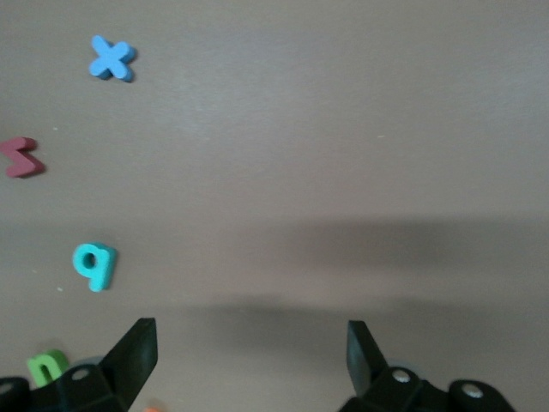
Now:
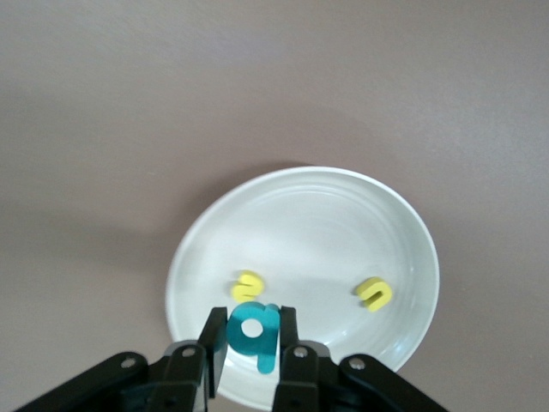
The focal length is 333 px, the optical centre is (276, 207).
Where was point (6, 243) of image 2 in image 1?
[447, 267]
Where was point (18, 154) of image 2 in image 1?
[453, 162]
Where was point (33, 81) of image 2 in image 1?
[462, 80]
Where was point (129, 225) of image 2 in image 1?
out of view
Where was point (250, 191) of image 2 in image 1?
out of view
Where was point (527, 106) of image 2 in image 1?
out of view
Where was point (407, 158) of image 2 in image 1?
out of view
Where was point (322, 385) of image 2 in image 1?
on the gripper
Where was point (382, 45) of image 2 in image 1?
out of view
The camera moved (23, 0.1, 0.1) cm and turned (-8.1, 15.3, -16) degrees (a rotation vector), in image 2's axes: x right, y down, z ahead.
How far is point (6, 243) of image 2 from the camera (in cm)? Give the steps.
Same point in image 1: (447, 267)
Lens distortion: small
Without the rotation = (447, 267) rotated by (8.1, -15.3, 16) degrees = (331, 245)
Parallax in x = 331 - 6 = 325 px
Pixels from centre = 331 - 276 = 55 px
Depth = (focal length × move right - pixels from centre × move ahead) / parallax = (333 × 23 - 55 × 0.1) / 325 = (7659 - 5.5) / 325 = 7653.5 / 325 = 23.5 cm
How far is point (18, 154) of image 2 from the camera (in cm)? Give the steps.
Same point in image 1: (453, 162)
Lens distortion: small
Without the rotation = (453, 162) rotated by (8.1, -15.3, 16) degrees = (365, 156)
Parallax in x = 365 - 18 = 347 px
Pixels from centre = 365 - 276 = 89 px
Depth = (focal length × move right - pixels from centre × move ahead) / parallax = (333 × 23 - 89 × 0.1) / 347 = (7659 - 8.9) / 347 = 7650.1 / 347 = 22.0 cm
